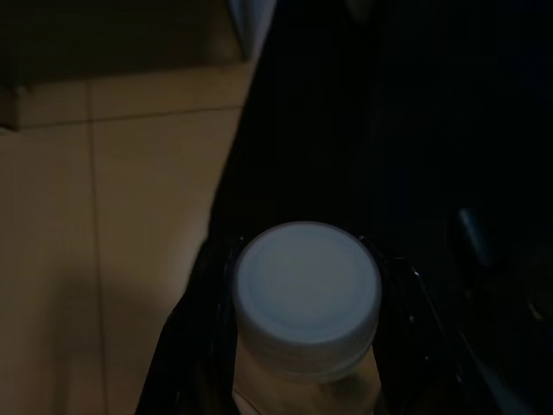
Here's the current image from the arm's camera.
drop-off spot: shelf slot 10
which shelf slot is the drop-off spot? it's shelf slot 10.
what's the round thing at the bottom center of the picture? a pale screw-on lid
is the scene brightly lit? no, it's pretty dark.
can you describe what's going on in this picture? it's a dim view looking down at a container with a round, pale lid, with dark gripper parts on either side of it. a tan tiled floor shows on the left, and most of the right side is very dark.
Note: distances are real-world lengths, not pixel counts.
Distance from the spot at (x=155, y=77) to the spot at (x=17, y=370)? 722 millimetres
